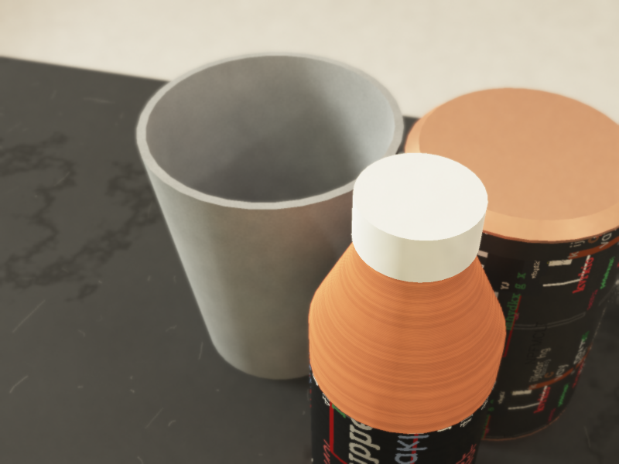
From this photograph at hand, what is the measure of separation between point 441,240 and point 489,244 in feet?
0.20

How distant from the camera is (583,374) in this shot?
311 mm

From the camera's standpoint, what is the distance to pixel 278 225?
0.24m

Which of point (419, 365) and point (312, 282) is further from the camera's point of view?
point (312, 282)

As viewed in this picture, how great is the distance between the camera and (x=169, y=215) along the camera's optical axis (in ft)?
0.85

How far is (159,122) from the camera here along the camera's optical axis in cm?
27.4

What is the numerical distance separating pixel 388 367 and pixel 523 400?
0.10m

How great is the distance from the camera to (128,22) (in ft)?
6.58

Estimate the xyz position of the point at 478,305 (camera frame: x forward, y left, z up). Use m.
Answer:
(0.186, -0.040, -0.018)

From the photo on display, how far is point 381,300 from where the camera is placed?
0.592 ft

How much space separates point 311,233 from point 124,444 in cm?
11.6

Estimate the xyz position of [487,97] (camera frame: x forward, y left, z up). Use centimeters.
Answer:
(25.9, -5.9, 4.5)

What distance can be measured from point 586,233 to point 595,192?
0.57 inches

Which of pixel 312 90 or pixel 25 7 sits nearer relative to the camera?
pixel 312 90

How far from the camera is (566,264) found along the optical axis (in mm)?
222

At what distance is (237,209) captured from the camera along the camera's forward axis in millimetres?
232

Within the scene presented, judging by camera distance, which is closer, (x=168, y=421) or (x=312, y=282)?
(x=312, y=282)

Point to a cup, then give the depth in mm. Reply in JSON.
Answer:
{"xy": [264, 156], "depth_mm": 318}
